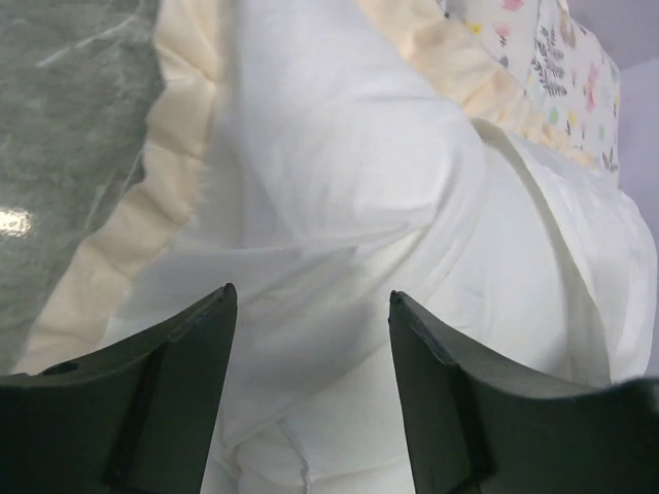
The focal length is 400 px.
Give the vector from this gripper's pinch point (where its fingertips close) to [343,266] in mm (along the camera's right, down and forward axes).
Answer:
(13, -11, 25)

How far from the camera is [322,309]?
0.179 meters

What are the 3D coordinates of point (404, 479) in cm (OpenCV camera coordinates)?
(3.7, 11.1, 19.3)

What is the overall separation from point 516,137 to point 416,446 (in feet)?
0.710

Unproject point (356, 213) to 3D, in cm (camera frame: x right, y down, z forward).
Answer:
(1.2, -1.6, 17.5)

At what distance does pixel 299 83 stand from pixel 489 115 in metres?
0.146

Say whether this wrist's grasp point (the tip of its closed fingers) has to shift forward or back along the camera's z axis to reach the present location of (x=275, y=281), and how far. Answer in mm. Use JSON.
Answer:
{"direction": "forward", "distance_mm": 39}

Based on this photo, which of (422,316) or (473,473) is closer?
(473,473)

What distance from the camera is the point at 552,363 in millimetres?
253

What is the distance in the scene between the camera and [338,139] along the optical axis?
0.179 meters

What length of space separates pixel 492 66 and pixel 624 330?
0.197 m

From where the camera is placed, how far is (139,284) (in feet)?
0.805

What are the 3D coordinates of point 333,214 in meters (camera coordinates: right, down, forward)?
(0.002, -0.015, 0.178)

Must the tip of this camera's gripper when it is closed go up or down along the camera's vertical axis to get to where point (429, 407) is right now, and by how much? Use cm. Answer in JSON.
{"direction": "down", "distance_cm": 1.9}

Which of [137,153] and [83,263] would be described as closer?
[83,263]

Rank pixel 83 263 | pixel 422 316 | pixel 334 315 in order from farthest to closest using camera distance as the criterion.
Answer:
pixel 83 263, pixel 334 315, pixel 422 316

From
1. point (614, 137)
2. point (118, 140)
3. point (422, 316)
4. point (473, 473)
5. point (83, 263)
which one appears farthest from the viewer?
point (614, 137)

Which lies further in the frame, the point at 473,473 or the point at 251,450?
the point at 251,450

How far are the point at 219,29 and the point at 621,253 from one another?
30.7 cm

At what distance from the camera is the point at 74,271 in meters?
0.239

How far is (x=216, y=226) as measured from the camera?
0.222 metres

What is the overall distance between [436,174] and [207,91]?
0.131 meters

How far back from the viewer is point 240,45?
0.642 ft

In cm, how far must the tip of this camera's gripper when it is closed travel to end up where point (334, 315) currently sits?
3.0

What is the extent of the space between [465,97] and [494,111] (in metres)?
0.028

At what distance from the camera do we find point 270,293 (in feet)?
0.625

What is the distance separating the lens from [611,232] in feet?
0.937
